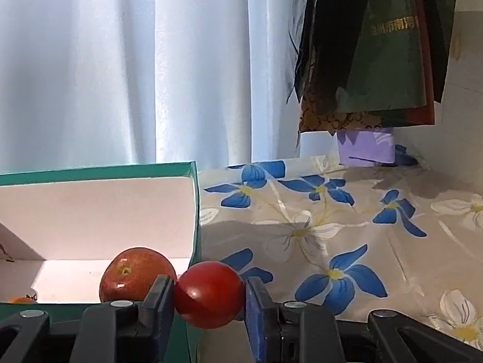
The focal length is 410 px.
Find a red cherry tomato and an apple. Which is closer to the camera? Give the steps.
Red cherry tomato: at (209, 292), depth ≈ 12.5 cm
Apple: at (136, 267), depth ≈ 32.8 cm
Comparison: 12.5 < 32.8
Closer to the camera: red cherry tomato
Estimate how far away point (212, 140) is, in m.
0.63
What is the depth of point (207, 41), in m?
0.56
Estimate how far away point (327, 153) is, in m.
0.65
